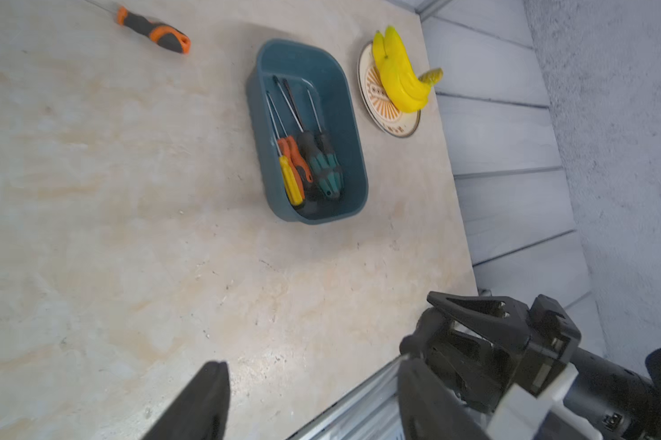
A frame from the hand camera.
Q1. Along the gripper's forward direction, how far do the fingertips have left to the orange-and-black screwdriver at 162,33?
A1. about 13.5 inches

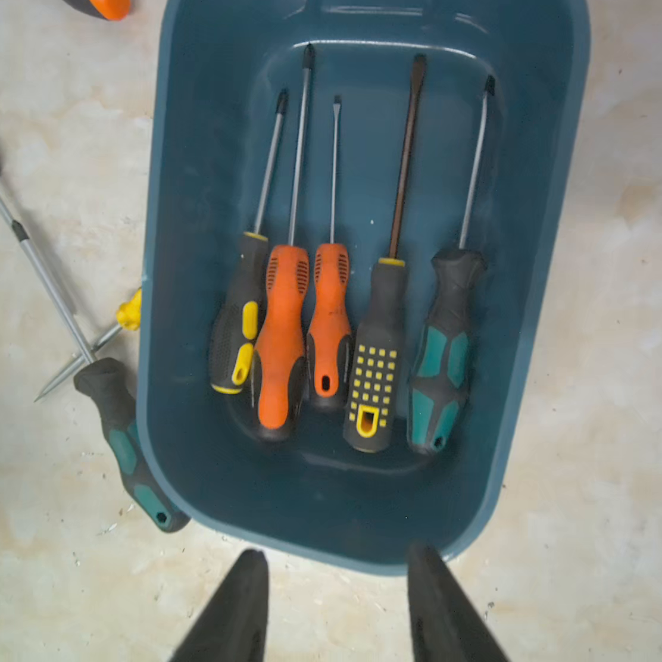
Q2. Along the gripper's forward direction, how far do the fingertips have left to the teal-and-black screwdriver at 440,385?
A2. about 3.9 inches

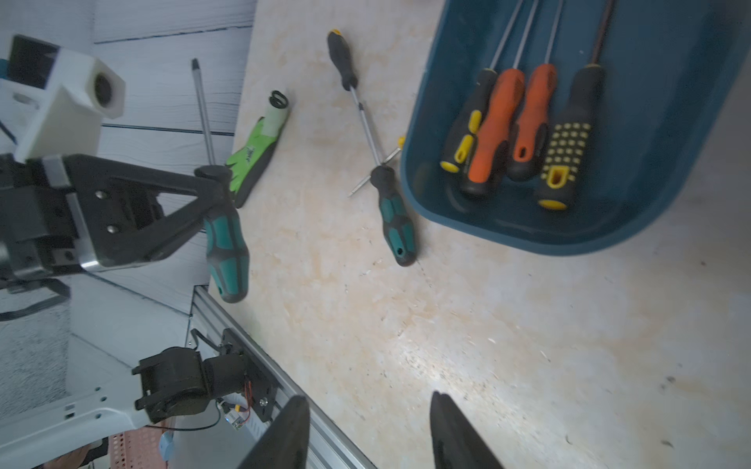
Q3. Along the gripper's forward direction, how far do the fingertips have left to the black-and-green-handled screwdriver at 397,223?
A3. about 7.2 inches

